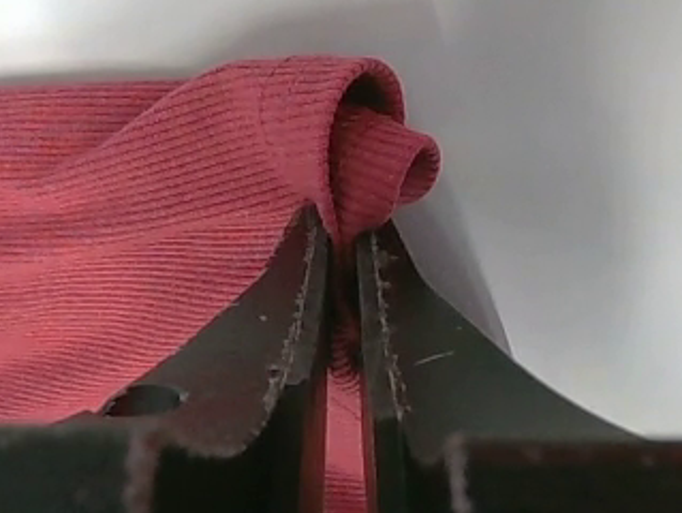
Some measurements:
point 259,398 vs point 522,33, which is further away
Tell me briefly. Point 522,33, I'd say.
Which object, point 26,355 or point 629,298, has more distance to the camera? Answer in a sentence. It's point 26,355.
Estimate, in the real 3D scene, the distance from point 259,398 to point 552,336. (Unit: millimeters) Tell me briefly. About 107 millimetres apart.
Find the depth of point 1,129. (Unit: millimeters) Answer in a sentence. That's 187 millimetres.
